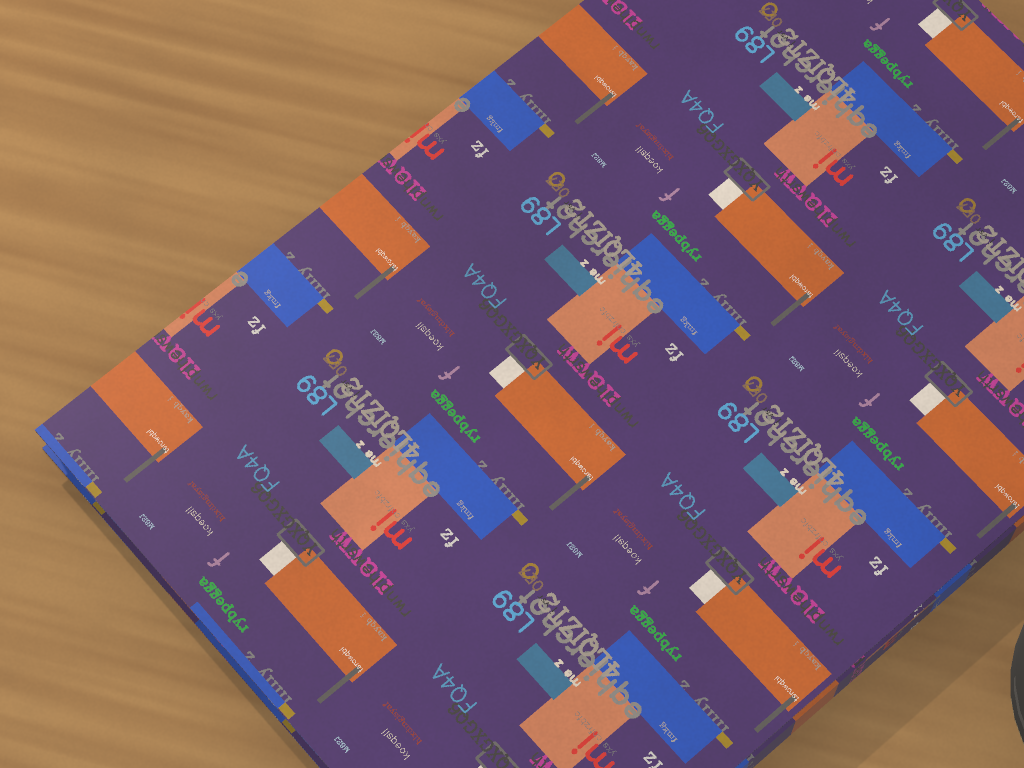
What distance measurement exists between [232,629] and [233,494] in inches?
1.26

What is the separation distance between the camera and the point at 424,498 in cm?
70.5

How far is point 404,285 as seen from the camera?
72.4 centimetres

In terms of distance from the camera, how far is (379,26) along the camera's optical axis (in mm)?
763

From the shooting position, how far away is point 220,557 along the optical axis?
700 millimetres

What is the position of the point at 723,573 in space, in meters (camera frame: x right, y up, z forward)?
(0.048, -0.043, 0.699)

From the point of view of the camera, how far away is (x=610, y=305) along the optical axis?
0.722 m

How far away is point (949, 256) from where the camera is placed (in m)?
0.727

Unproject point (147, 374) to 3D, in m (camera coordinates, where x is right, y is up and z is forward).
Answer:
(-0.084, 0.002, 0.715)

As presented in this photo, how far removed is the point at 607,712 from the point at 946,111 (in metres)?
0.170

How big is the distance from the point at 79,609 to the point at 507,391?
0.110 meters

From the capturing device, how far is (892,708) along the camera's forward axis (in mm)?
702

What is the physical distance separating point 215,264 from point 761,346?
13.2 centimetres

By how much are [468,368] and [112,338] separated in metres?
0.087

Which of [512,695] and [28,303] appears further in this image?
[28,303]

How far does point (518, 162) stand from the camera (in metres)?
0.735

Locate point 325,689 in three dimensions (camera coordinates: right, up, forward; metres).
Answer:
(-0.042, -0.068, 0.689)

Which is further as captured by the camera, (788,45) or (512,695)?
(788,45)

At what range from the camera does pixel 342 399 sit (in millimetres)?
714

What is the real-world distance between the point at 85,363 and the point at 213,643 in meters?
0.076
